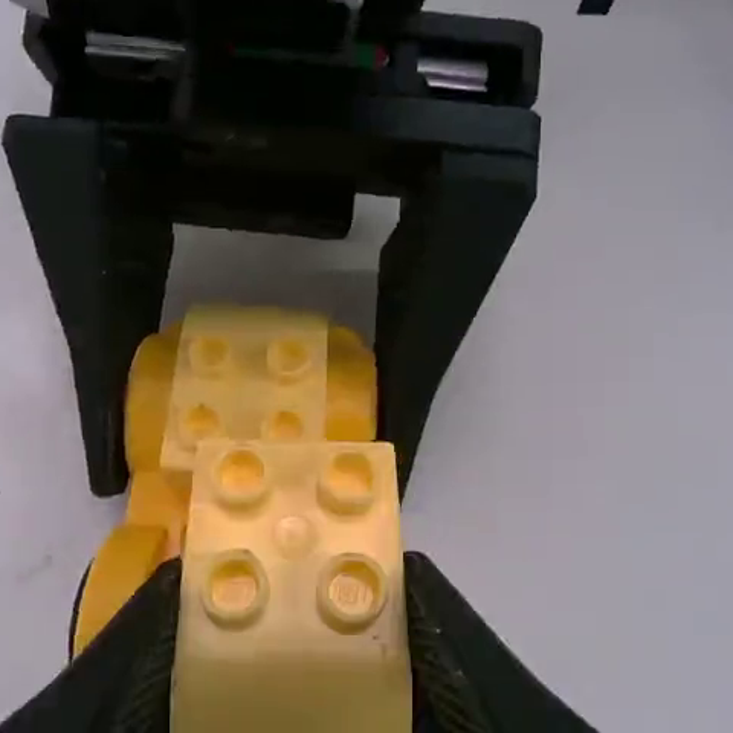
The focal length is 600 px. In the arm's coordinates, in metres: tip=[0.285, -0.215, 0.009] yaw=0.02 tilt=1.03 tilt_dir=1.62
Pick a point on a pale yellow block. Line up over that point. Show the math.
Pale yellow block: pixel (293, 657)
Spot straight below the gripper: (294, 588)
Offset right in the image ≈ 0.000 m
Offset up in the image ≈ -0.011 m
Image right, in the arm's axes = (cos(yaw), sin(yaw)) = (cos(0.02), sin(0.02)) = (1.000, 0.020)
Image up, in the arm's axes = (-sin(yaw), cos(yaw)) = (-0.020, 1.000)
Move = offset right · image right + offset up · image up = 0.000 · (1.000, 0.020) + (-0.011) · (-0.020, 1.000) = (0.000, -0.011) m
Goal = tip + move = (0.285, -0.215) + (0.000, -0.011) = (0.285, -0.226) m
Length of the move = √(0.000² + (-0.011)²) = 0.011 m
Lined up to begin with (within 0.02 m)? 0.011 < 0.02, so yes
